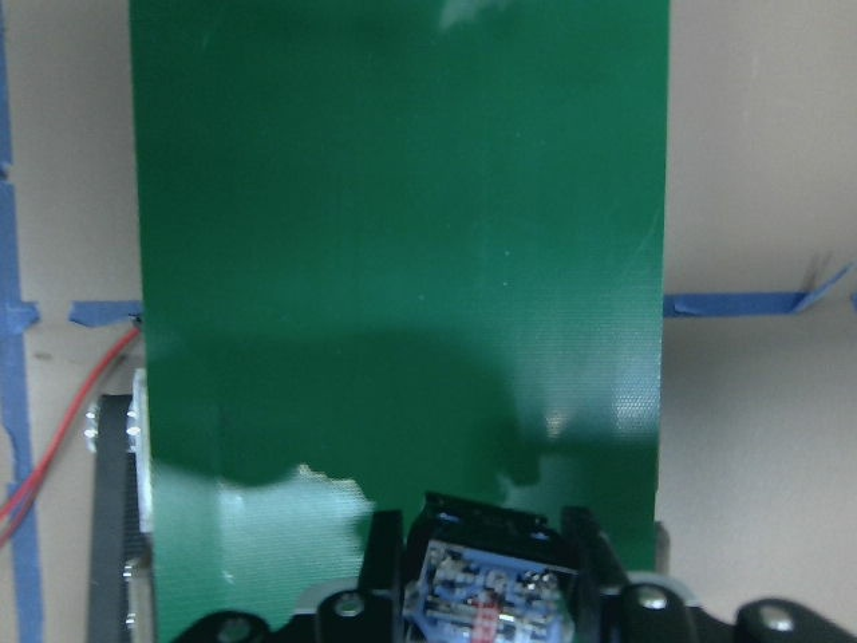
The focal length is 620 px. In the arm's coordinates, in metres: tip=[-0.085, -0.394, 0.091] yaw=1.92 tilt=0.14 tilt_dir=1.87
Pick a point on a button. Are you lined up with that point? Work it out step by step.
Button: pixel (489, 591)
Going straight down, the gripper lands at: (480, 546)
Gap right in the picture ≈ -0.003 m
Gap up in the picture ≈ 0.001 m
Picture right, in the arm's axes = (cos(yaw), sin(yaw)) = (cos(1.92), sin(1.92)) = (-0.342, 0.940)
Picture up, in the arm's axes = (-sin(yaw), cos(yaw)) = (-0.940, -0.342)
Move = gap right × picture right + gap up × picture up = -0.003 × (-0.342, 0.940) + 0.001 × (-0.940, -0.342) = (0.000, -0.003) m
Target = tip + move = (-0.085, -0.394) + (0.000, -0.003) = (-0.085, -0.397) m
Length of the move = √(0.000² + (-0.003)²) = 0.003 m
Lined up (within 0.02 m)? 0.003 < 0.02, so yes
